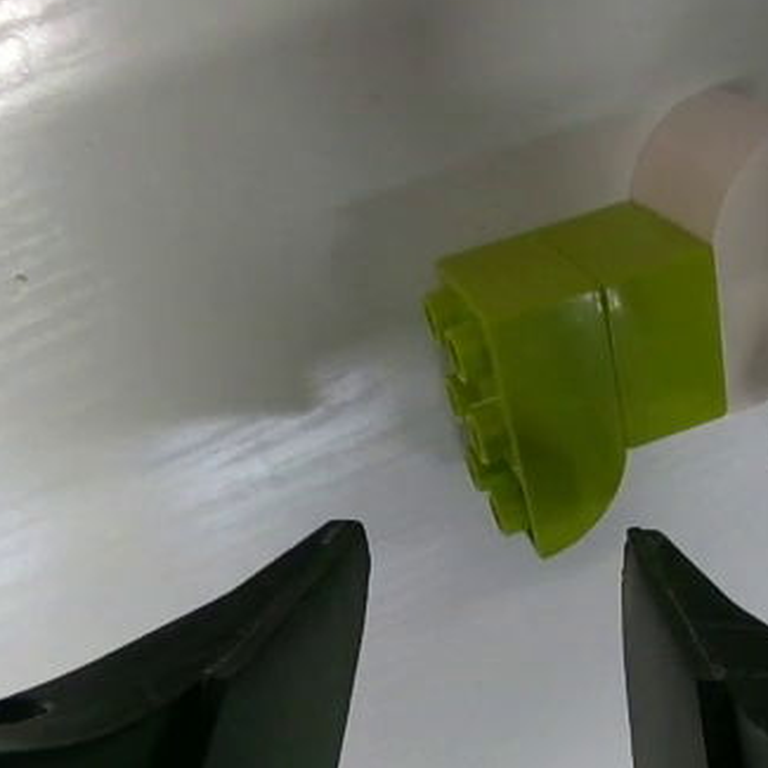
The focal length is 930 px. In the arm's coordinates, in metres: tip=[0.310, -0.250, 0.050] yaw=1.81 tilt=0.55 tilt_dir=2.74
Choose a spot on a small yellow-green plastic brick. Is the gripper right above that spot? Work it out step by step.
Small yellow-green plastic brick: at (653, 270)
Where the gripper would land: (423, 449)
Gap right in the picture ≈ 0.030 m
Gap up in the picture ≈ 0.041 m
Picture right, in the arm's axes = (cos(yaw), sin(yaw)) = (cos(1.81), sin(1.81)) = (-0.237, 0.972)
Picture up, in the arm's axes = (-sin(yaw), cos(yaw)) = (-0.972, -0.237)
Move = gap right × picture right + gap up × picture up = 0.030 × (-0.237, 0.972) + 0.041 × (-0.972, -0.237) = (-0.047, 0.019) m
New position = tip + move = (0.310, -0.250) + (-0.047, 0.019) = (0.263, -0.231) m
Length of the move = √((-0.047)² + 0.019²) = 0.051 m
Lined up (within 0.02 m)? 0.051 ≥ 0.02, so no
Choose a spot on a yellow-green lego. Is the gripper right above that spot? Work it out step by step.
Yellow-green lego: at (575, 327)
Where the gripper would land: (423, 449)
Gap right in the picture ≈ 0.017 m
Gap up in the picture ≈ 0.033 m
Picture right, in the arm's axes = (cos(yaw), sin(yaw)) = (cos(1.81), sin(1.81)) = (-0.237, 0.972)
Picture up, in the arm's axes = (-sin(yaw), cos(yaw)) = (-0.972, -0.237)
Move = gap right × picture right + gap up × picture up = 0.017 × (-0.237, 0.972) + 0.033 × (-0.972, -0.237) = (-0.036, 0.009) m
New position = tip + move = (0.310, -0.250) + (-0.036, 0.009) = (0.274, -0.241) m
Length of the move = √((-0.036)² + 0.009²) = 0.037 m
Lined up (within 0.02 m)? 0.037 ≥ 0.02, so no
